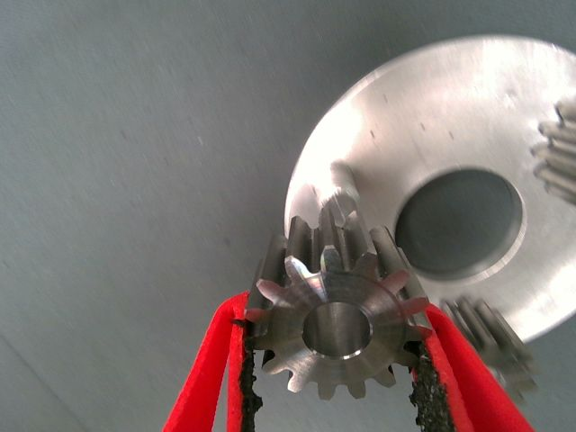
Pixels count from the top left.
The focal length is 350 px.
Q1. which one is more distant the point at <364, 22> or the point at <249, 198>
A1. point at <249, 198>

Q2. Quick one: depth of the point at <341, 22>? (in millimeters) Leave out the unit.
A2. 125

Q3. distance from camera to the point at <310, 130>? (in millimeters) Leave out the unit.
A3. 138

